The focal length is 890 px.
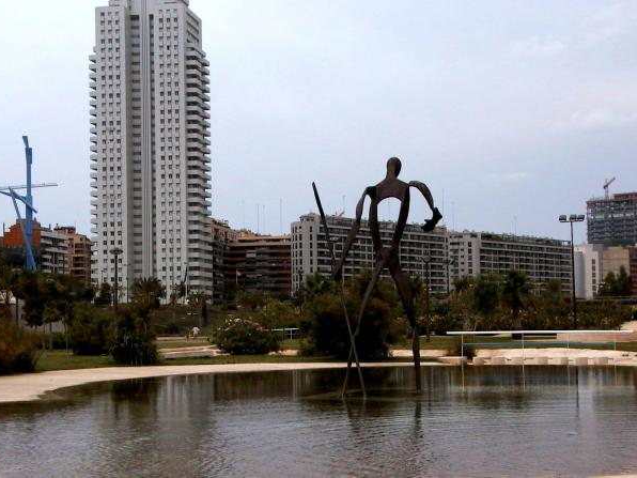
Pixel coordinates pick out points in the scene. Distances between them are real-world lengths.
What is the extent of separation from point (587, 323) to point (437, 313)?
17.3 meters

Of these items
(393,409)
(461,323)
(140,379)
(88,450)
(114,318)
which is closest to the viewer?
(88,450)

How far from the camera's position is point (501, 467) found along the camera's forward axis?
31.4 feet

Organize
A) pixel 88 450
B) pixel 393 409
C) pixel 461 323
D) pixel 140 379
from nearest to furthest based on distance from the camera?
1. pixel 88 450
2. pixel 393 409
3. pixel 140 379
4. pixel 461 323

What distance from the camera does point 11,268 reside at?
55796mm

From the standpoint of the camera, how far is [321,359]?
111 ft

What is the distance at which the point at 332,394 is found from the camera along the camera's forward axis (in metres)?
18.9

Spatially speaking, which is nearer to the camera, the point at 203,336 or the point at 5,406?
the point at 5,406

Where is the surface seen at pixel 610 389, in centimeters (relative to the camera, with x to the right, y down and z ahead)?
(630, 325, 1914)

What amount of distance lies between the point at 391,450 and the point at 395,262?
6.83 metres

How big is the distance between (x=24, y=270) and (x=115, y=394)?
35.0 m

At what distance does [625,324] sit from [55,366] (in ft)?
142

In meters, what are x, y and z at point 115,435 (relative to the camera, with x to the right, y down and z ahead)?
(-2.87, 2.79, 12.69)

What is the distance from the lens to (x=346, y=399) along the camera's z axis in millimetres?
17479

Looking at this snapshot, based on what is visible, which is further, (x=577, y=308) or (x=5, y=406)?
(x=577, y=308)

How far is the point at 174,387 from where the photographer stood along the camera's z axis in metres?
21.5

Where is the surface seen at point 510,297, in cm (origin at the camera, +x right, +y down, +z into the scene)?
(1322, 405, 6131)

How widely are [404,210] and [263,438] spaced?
6367mm

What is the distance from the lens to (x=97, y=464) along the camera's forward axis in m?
10.3

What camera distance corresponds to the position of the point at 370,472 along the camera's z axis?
9.36 metres

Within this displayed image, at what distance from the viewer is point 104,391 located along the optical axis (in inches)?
800

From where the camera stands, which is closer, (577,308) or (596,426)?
(596,426)

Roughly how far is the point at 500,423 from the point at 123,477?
6201 mm
